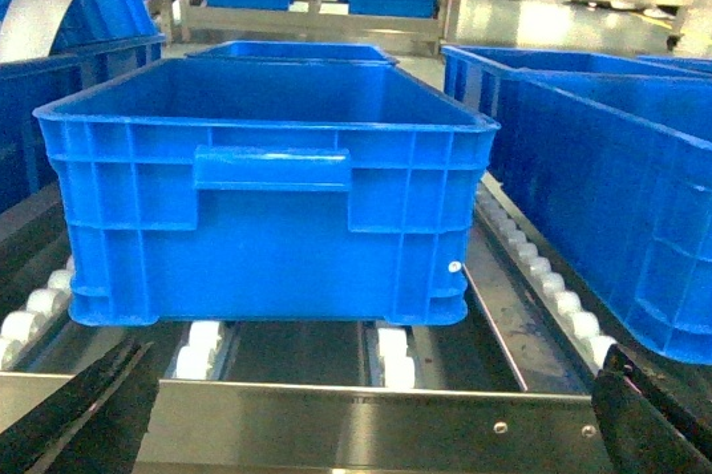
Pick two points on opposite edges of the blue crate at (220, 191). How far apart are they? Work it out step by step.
Real size ≈ 28.7 cm
Edge pixels: (62, 192), (473, 190)
Size in pixels = √((473 - 62)² + (192 - 190)²) = 411 px
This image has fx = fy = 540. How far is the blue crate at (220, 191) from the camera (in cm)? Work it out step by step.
Distance from the camera = focal length · real size / size in pixels = 540 · 28.7 / 411 = 37.7 cm
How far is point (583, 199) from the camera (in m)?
0.522
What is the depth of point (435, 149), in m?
0.364
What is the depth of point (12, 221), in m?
0.541
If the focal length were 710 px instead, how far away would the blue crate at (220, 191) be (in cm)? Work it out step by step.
Distance from the camera = focal length · real size / size in pixels = 710 · 28.7 / 411 = 49.6 cm
